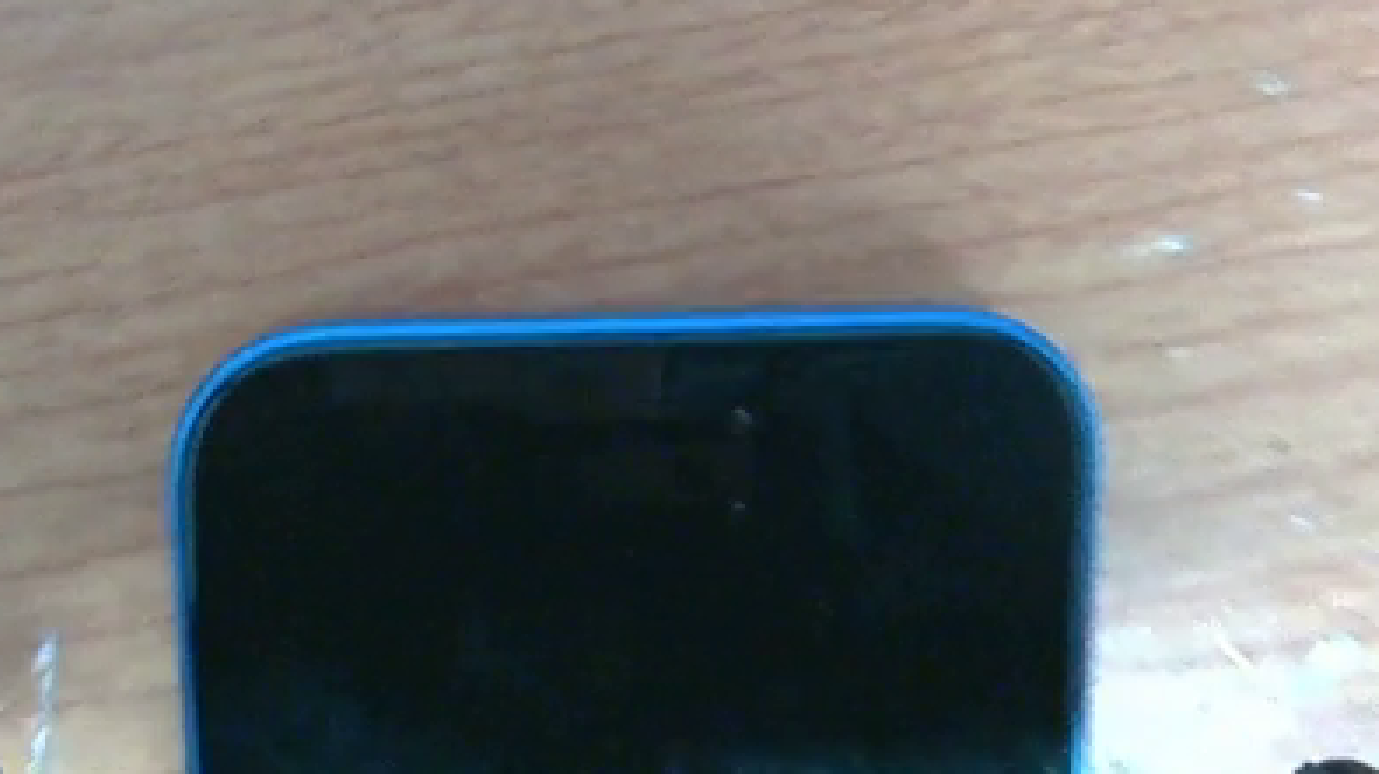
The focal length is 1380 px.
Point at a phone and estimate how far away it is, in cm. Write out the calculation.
Position in the image: (628, 698)
Edges: (190, 749), (1083, 749)
Span in pixels = 1083 - 190 = 893 px
True span ≈ 7.5 cm
Depth = focal length × true span / span in pixels = 1380 × 7.5 / 893 = 11.6 cm
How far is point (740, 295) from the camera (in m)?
0.113
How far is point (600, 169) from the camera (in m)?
0.111
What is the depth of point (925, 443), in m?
0.112
